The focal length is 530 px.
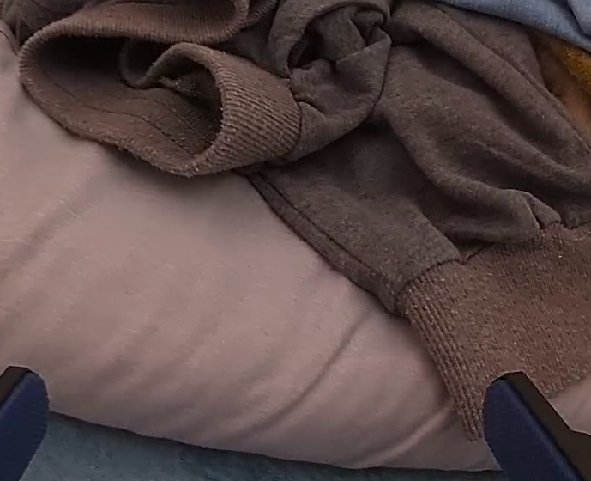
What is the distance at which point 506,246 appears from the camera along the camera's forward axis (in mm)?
180

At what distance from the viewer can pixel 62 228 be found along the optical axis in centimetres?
15.1

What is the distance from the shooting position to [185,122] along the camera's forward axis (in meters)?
0.183

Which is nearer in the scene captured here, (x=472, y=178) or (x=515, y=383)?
(x=515, y=383)

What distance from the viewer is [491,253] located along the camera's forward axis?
180mm

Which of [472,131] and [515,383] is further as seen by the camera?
[472,131]

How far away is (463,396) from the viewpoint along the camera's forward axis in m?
0.158

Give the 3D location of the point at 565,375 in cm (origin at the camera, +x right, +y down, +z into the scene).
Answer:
(9.4, 4.8, 16.3)

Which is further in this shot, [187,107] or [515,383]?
[187,107]

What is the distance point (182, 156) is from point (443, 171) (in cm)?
9.2

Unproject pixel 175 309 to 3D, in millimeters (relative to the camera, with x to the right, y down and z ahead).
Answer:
(-35, 20, 152)

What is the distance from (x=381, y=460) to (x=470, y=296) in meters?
0.063

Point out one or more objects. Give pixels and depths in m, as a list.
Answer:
- crumpled grey sweatshirt (339, 94): 0.197 m

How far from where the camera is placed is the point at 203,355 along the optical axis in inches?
5.90

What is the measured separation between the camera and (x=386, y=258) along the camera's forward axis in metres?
0.175

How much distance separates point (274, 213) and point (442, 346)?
0.074 meters

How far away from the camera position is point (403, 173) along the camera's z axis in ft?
0.645

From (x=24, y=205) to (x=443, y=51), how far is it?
0.165 meters
